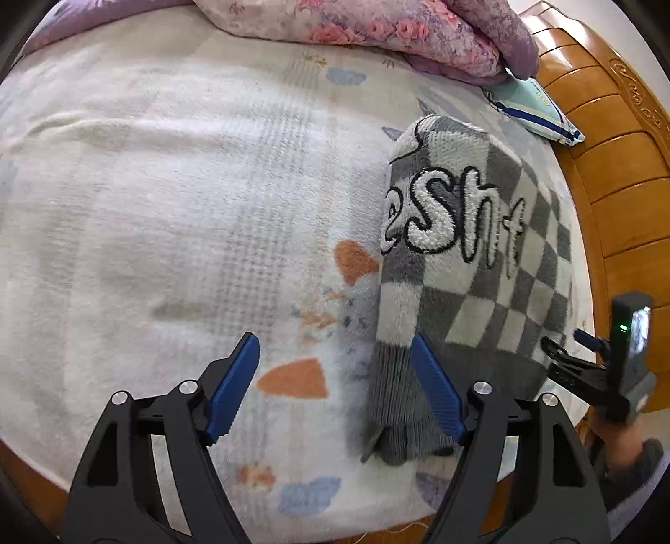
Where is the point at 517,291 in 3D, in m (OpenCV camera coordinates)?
(0.202, 0.024, 0.229)

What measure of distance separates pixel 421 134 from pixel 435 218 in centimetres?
8.4

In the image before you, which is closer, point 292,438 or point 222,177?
point 292,438

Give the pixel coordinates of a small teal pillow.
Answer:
[532, 109]

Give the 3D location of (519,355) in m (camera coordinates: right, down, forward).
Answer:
(0.219, 0.101, 0.232)

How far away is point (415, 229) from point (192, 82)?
13.70 inches

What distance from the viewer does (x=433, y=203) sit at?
18.8 cm

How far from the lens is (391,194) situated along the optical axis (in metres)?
0.229

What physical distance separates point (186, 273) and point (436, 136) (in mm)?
253

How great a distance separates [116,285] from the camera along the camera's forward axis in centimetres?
17.4

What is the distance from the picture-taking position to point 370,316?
0.814 ft

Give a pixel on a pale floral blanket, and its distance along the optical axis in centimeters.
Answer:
(167,209), 20.5 centimeters

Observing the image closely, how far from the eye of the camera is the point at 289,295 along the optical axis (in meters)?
0.227

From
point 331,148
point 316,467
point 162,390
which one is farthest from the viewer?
point 331,148

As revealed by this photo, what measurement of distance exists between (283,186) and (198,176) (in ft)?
0.294

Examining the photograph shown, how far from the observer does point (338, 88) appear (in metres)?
0.313

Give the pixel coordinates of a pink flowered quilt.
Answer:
(377, 29)

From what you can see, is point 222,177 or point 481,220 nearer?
point 481,220

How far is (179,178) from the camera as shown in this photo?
0.214m

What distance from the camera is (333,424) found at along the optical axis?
0.213m
